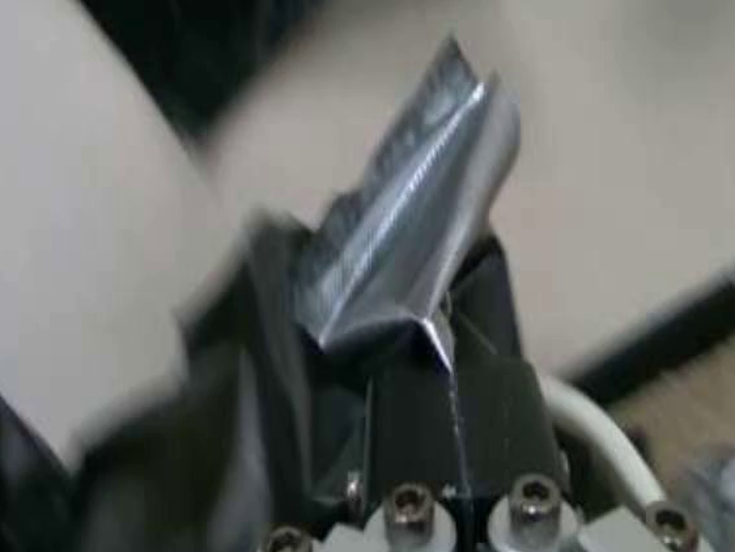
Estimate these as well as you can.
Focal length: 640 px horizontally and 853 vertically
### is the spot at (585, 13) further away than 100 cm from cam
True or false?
false

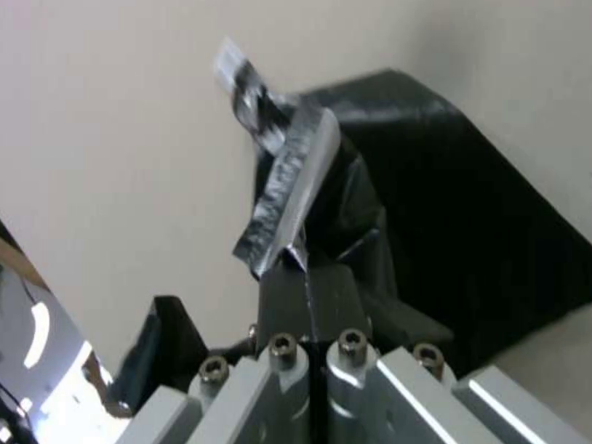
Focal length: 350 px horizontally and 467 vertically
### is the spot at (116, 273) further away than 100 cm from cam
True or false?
false

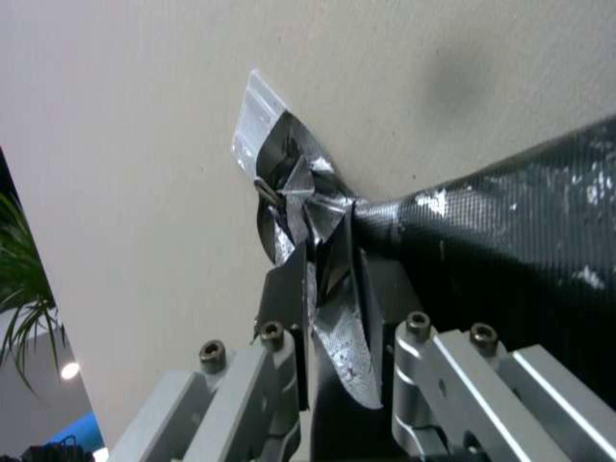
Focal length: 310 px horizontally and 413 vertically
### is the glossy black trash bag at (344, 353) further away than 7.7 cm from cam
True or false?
true

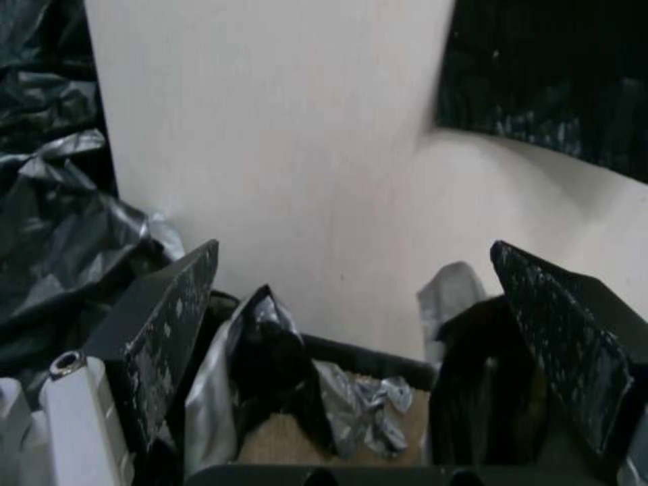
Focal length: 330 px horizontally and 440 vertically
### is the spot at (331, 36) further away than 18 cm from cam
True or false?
true

